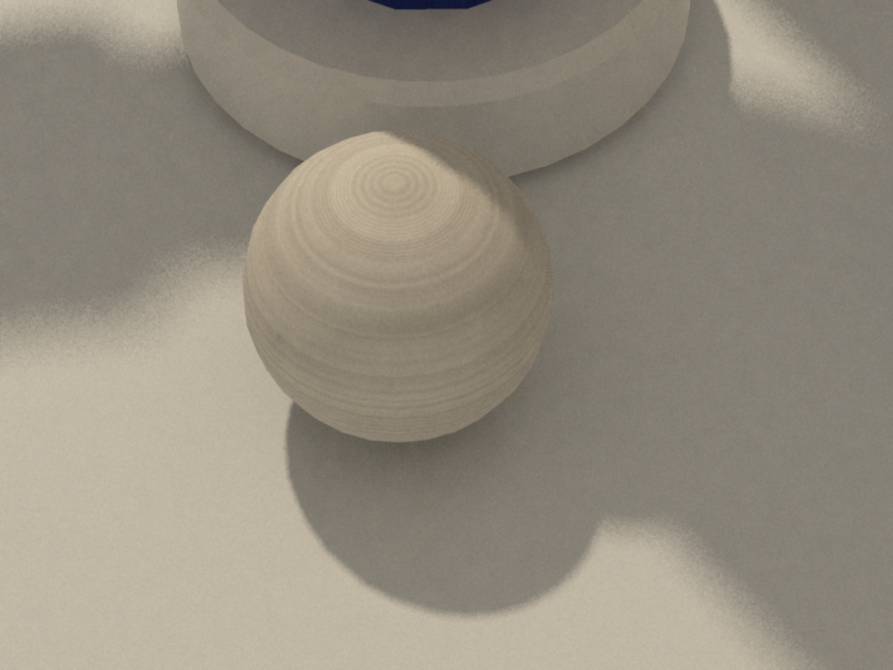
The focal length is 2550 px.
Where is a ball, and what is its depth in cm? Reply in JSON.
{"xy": [398, 286], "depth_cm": 51.5}
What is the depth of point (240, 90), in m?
0.607
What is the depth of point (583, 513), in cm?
55.2
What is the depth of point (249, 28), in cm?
59.5
